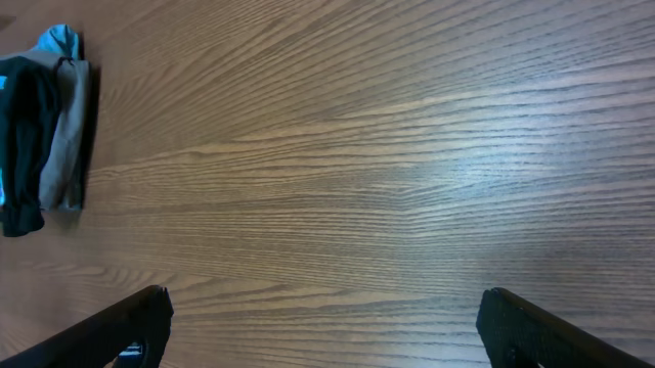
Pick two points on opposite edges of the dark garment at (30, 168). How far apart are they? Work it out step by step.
True span ≈ 25.9 cm
Opposite edges: (30, 60), (30, 231)
Span in the image = 231 − 60 = 171 px
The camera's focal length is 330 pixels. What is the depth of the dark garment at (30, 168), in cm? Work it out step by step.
Depth = focal length × true span ÷ span in the image = 330 × 25.9 ÷ 171 = 50.0 cm
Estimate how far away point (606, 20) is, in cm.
21.7
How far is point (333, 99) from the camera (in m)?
0.321
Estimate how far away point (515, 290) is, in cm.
24.2
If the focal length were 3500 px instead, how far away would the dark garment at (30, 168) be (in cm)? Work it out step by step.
Depth = focal length × true span ÷ span in the image = 3500 × 25.9 ÷ 171 = 530.1 cm
